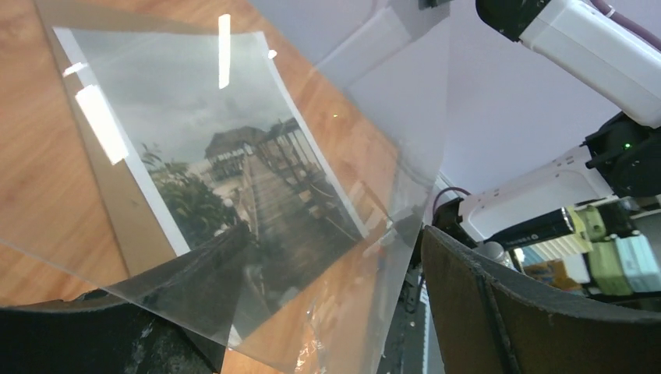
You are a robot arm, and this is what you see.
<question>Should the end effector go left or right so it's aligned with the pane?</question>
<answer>Left.</answer>
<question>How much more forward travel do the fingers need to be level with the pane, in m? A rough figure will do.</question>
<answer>About 0.29 metres.</answer>
